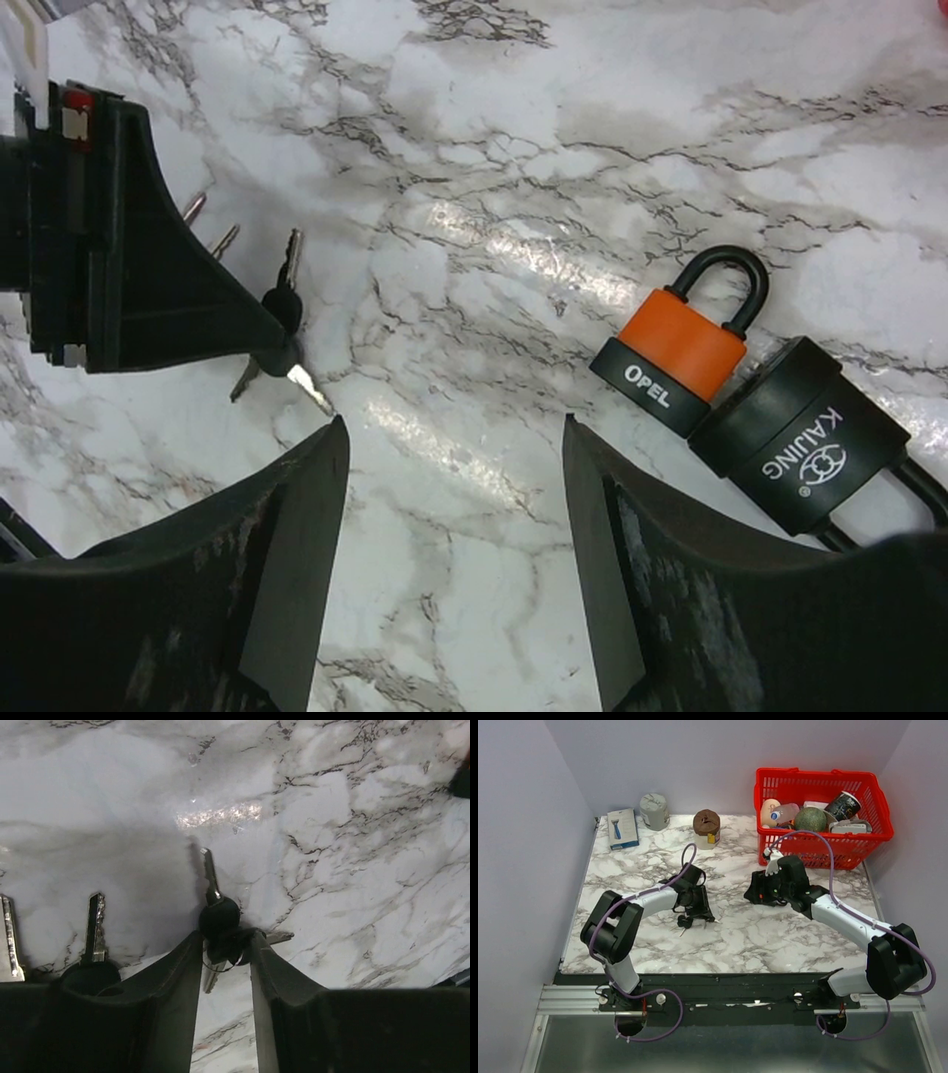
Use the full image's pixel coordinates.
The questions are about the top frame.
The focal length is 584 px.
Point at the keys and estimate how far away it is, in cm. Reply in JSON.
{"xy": [282, 312], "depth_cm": 29.7}
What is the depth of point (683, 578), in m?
0.062
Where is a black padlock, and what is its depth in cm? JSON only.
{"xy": [801, 438], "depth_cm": 19.7}
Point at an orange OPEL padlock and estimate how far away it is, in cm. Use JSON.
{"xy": [681, 348], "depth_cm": 21.6}
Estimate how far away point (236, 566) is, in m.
0.080
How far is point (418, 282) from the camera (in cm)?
27.7
